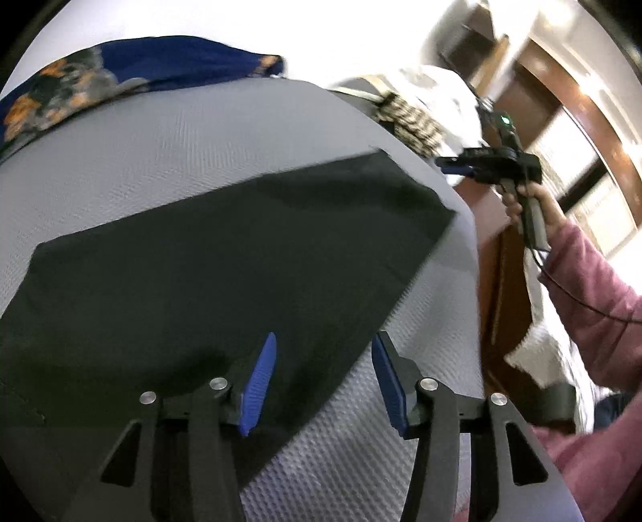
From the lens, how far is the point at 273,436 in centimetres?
13.2

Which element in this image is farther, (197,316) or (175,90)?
(175,90)

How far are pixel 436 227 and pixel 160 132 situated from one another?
42.4cm

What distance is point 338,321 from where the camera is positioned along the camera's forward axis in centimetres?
19.9

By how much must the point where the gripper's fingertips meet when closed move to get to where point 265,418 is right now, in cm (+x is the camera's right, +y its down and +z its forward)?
(-3.6, 6.0, 0.7)

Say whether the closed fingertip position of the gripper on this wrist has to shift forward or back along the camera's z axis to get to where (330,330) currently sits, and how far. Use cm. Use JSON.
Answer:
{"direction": "forward", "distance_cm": 6.1}

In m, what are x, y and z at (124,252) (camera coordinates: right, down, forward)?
(-0.155, -0.016, 0.149)

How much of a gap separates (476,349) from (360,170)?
0.29m

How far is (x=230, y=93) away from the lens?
14.08 inches

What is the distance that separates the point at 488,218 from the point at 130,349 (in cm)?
280.0

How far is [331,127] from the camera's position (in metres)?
0.41

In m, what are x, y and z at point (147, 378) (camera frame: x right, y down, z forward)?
(-0.111, 0.068, 0.118)

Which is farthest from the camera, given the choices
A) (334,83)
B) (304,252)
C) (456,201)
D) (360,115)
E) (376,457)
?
(334,83)

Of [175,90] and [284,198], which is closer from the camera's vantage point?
[284,198]

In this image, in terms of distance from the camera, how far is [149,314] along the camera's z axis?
0.14m

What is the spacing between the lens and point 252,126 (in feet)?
1.03

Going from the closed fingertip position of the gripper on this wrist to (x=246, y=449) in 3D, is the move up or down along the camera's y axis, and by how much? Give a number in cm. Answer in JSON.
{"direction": "down", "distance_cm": 7.6}

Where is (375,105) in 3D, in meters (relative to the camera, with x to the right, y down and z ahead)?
(0.197, -0.606, 0.731)

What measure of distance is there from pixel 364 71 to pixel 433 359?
3.546 ft

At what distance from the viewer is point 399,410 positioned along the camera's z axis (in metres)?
0.07

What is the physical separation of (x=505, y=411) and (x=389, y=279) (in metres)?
0.20

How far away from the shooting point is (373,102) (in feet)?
2.41

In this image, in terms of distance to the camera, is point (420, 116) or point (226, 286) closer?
point (226, 286)

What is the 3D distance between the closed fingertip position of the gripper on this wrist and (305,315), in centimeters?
6.1

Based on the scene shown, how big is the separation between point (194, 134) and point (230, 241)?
0.19 m

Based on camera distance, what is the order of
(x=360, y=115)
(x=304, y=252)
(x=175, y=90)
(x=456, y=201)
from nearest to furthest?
(x=304, y=252)
(x=175, y=90)
(x=456, y=201)
(x=360, y=115)

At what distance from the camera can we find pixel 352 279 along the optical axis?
0.747 feet
